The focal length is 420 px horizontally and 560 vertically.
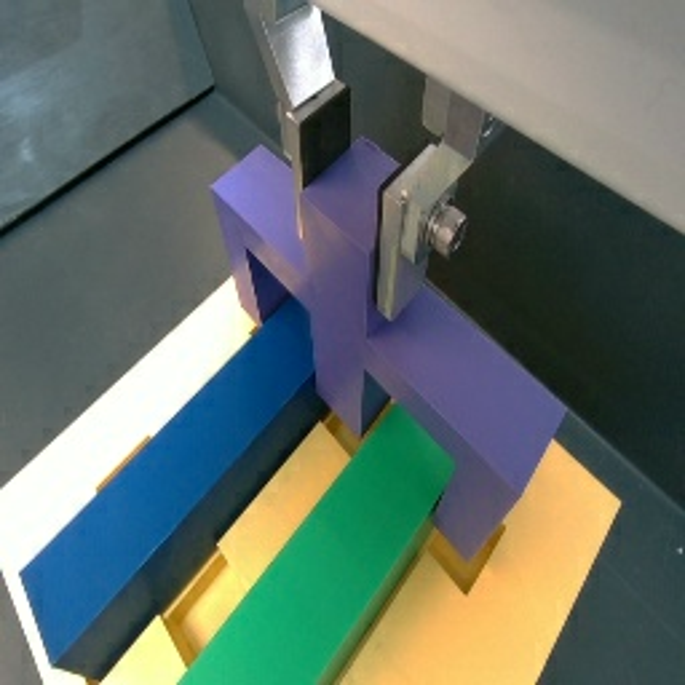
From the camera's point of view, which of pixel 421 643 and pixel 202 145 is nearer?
pixel 421 643

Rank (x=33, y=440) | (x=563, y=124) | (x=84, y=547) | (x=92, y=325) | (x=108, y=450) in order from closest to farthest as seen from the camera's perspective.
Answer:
(x=563, y=124) < (x=84, y=547) < (x=108, y=450) < (x=33, y=440) < (x=92, y=325)

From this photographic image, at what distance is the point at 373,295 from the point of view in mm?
145

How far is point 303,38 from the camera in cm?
12.8

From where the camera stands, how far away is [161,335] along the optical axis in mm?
320

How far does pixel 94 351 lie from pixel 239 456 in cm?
19.3

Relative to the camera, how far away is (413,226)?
115 millimetres

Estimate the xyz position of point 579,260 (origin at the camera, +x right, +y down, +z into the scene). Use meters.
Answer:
(0.145, -0.036, 0.246)

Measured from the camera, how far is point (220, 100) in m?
0.453

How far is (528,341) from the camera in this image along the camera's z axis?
0.289 m

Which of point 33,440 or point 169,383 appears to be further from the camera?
point 33,440

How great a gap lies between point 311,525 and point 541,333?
19.2 cm

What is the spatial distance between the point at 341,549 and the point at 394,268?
3.66 inches

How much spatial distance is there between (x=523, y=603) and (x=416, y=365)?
0.340ft

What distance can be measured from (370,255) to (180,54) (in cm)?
41.1

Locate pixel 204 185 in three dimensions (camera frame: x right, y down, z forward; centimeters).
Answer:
(-12.3, -11.1, 39.3)

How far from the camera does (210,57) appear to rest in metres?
0.446

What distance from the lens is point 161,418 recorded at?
9.06 inches

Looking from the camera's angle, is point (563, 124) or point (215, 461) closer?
point (563, 124)

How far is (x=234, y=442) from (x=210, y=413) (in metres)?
0.017

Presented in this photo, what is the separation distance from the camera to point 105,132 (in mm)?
408

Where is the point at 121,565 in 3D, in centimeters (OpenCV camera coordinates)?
(-8.6, 6.8, 16.8)

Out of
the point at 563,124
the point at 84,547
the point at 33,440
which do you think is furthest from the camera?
the point at 33,440
